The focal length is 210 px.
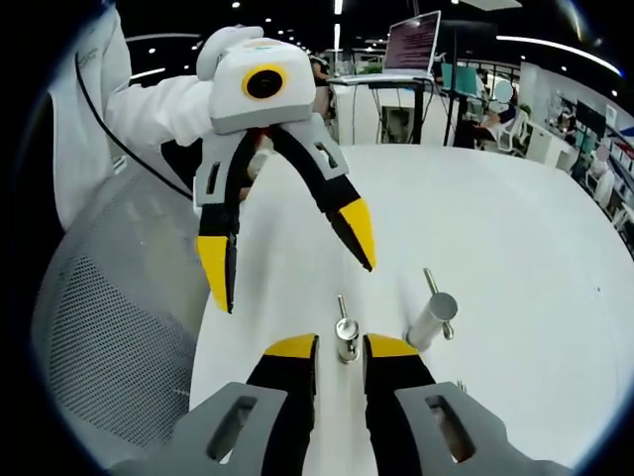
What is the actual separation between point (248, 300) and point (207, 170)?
13.0 cm

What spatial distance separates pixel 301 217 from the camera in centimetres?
27.9

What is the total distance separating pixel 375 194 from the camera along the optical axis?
30.3cm

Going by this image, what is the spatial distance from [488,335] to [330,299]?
15.8 cm

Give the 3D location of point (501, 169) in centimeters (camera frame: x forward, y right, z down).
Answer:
(37.1, 42.6, -18.5)

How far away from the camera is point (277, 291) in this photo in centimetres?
20.0

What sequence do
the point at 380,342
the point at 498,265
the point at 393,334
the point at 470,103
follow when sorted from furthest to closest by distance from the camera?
1. the point at 470,103
2. the point at 498,265
3. the point at 393,334
4. the point at 380,342

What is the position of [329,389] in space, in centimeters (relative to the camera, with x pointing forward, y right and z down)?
(13.3, -0.1, 11.0)

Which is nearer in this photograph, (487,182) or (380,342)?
(380,342)

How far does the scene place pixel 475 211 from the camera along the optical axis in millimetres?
262

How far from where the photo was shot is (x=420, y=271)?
202mm

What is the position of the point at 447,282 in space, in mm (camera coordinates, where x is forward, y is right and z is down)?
(188, 118, 39)

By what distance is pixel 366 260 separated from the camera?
13.9cm

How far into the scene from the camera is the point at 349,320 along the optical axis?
0.109 metres

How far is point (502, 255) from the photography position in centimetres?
20.1

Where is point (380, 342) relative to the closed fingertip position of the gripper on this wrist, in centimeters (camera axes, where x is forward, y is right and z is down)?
(-3.2, 2.1, -1.4)

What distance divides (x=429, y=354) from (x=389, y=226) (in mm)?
157

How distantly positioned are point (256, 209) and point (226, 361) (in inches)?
8.64

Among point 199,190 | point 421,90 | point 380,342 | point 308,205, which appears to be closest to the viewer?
point 380,342

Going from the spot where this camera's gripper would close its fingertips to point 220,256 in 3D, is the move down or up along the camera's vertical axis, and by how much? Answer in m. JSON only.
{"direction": "up", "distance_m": 0.054}

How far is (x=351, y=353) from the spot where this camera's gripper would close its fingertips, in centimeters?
1.6

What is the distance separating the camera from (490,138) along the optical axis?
1.503 metres

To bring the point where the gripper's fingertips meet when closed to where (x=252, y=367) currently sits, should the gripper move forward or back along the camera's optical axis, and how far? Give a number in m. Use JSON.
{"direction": "forward", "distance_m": 0.021}

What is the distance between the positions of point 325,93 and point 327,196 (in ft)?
11.038

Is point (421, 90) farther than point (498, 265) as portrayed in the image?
Yes

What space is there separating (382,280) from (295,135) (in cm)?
15.1

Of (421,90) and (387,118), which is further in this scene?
(387,118)
